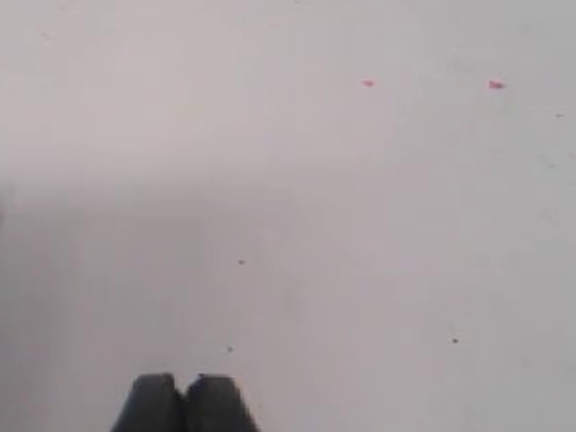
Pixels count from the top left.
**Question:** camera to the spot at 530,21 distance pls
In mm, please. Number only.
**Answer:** 483

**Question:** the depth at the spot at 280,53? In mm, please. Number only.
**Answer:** 482

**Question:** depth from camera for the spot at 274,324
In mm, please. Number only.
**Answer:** 314

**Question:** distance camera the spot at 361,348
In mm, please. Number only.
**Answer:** 301

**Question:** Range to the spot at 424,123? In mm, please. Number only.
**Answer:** 412

